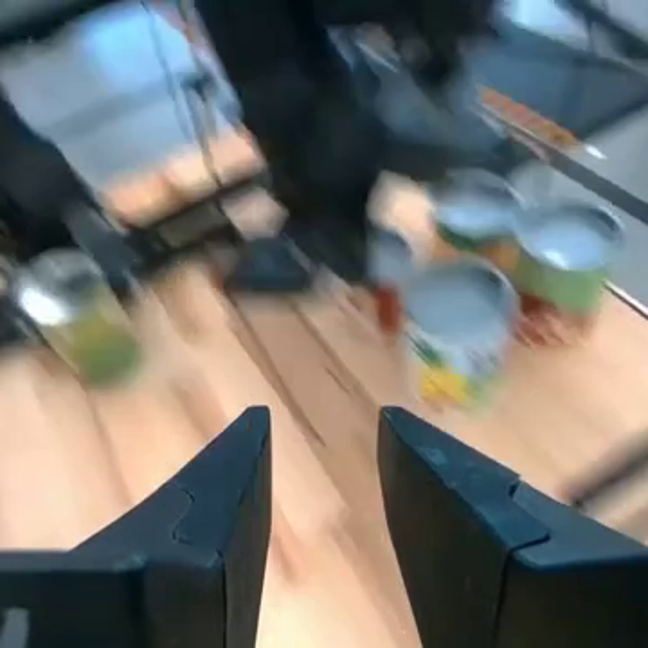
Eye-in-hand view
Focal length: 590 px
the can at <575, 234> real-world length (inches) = 3.9
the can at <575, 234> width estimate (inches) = 2.1
